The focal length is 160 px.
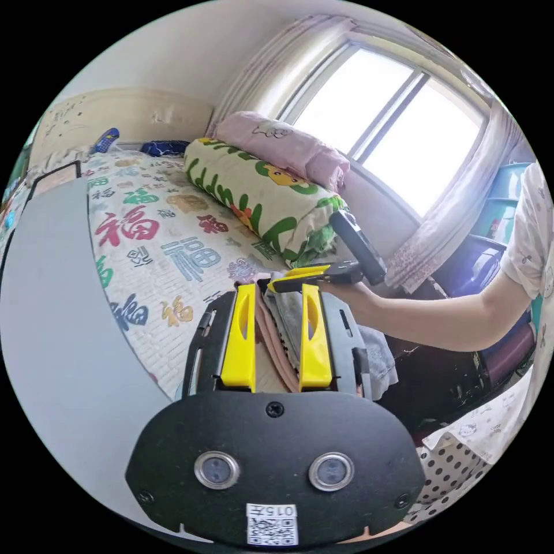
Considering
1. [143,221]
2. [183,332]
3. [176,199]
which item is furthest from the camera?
[176,199]

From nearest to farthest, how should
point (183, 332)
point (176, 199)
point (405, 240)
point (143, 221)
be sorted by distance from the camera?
point (183, 332) → point (143, 221) → point (176, 199) → point (405, 240)

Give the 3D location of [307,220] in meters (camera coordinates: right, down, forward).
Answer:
(0.121, -0.264, 0.646)

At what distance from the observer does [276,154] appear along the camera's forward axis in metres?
0.705

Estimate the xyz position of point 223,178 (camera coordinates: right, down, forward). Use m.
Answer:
(-0.301, -0.560, 0.734)

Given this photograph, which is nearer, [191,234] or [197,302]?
[197,302]

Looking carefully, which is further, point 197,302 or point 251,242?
point 251,242

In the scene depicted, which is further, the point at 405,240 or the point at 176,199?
the point at 405,240

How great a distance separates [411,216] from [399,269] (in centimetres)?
45.7

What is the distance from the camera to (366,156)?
1.122 metres

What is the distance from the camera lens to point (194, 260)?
50.6cm

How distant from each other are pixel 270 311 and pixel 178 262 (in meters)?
0.338

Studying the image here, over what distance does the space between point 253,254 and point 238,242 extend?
8.9 centimetres

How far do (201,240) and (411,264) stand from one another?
3.977 ft

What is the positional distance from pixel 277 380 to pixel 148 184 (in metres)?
1.163

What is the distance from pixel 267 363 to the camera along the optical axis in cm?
40.8

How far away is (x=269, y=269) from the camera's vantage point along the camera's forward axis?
2.245ft

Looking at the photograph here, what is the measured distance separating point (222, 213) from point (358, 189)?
1.044 metres

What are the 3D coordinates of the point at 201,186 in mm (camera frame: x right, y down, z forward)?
(-493, -609, 849)

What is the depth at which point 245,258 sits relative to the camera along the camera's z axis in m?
0.656

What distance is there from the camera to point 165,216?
566 mm

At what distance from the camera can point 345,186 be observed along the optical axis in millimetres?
1114

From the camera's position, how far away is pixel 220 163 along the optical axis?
74.0cm
